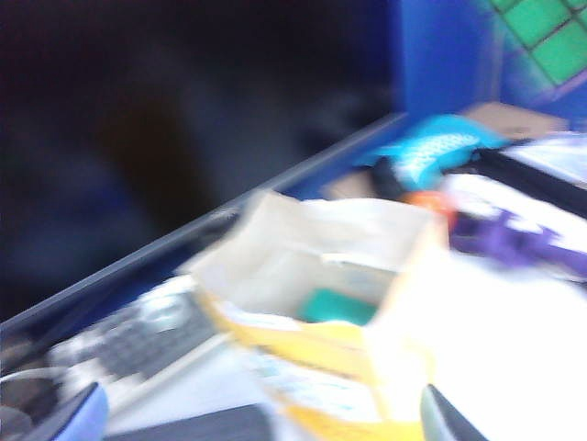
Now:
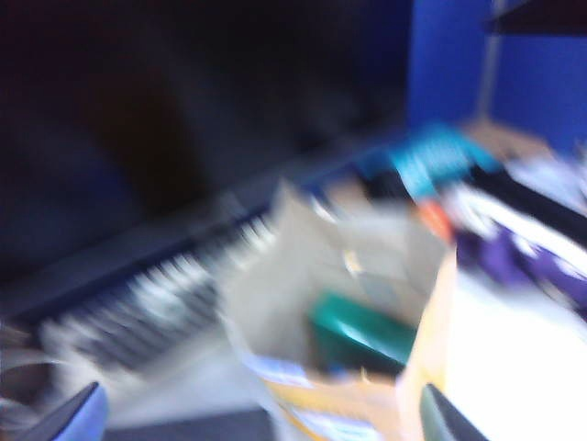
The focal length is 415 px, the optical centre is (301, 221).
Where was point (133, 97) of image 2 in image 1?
[104, 119]
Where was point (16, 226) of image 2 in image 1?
[6, 253]
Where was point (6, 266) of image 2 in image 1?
[2, 292]
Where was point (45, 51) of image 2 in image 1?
[11, 85]
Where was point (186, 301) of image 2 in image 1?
[186, 310]
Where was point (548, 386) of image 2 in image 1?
[548, 367]
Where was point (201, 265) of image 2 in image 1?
hidden
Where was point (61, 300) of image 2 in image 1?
[67, 319]
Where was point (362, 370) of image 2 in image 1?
hidden
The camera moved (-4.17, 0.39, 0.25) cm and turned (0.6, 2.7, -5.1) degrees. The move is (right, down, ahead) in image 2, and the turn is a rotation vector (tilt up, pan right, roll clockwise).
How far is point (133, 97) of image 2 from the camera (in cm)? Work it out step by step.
In image 1: (104, 119)
Lens distortion: small
Without the rotation = (104, 119) rotated by (-0.6, -2.7, 5.1) degrees = (90, 103)
Parallax in x = 90 - 133 = -43 px
Pixels from centre = 90 - 301 = -211 px
Depth = (focal length * move right - pixels from centre * move ahead) / parallax = (415 * (-4.17) - (-211) * 0.25) / (-43) = (-1730.55 - (-52.75)) / (-43) = -1677.8 / (-43) = 39.0 cm
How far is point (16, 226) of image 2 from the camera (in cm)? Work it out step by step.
In image 1: (6, 253)
Lens distortion: small
Without the rotation = (6, 253) rotated by (-0.6, -2.7, 5.1) degrees = (-27, 230)
Parallax in x = -27 - 16 = -43 px
Pixels from centre = -27 - 301 = -328 px
Depth = (focal length * move right - pixels from centre * move ahead) / parallax = (415 * (-4.17) - (-328) * 0.25) / (-43) = (-1730.55 - (-82)) / (-43) = -1648.55 / (-43) = 38.3 cm
